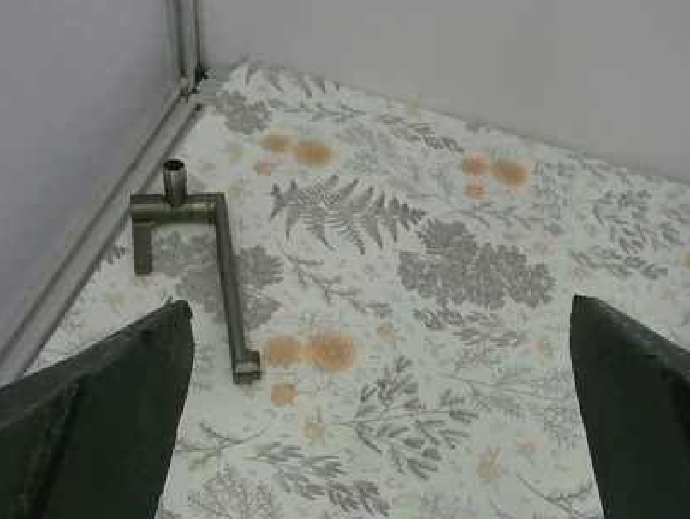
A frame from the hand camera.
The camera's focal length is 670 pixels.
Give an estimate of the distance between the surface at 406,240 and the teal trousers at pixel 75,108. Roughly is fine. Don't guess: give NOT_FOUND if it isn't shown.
NOT_FOUND
